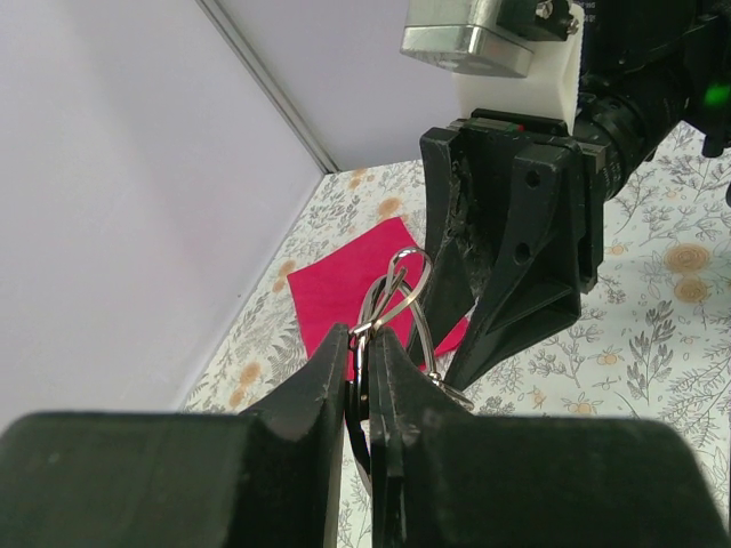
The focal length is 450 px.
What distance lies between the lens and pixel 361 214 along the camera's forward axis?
0.810 m

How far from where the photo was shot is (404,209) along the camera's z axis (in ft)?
2.458

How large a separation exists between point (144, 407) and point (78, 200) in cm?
34.3

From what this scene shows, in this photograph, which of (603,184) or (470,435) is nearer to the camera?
(470,435)

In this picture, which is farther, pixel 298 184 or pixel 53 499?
pixel 298 184

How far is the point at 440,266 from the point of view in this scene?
22.7 cm

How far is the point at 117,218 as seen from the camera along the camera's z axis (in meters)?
0.672

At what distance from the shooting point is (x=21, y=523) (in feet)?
0.094

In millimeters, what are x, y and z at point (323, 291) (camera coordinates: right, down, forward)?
(-69, 18, 694)

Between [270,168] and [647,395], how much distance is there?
74.8 cm

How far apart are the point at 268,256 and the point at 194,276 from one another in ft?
0.535

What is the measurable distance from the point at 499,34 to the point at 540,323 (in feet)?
0.457

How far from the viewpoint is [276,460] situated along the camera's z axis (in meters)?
0.041

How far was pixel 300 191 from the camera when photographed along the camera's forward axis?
0.961 meters

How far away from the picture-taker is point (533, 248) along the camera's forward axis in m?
0.186

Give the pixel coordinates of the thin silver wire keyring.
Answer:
(400, 285)

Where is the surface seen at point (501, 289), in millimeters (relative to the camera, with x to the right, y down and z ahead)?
(60, 4, 200)

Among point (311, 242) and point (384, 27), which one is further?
point (311, 242)
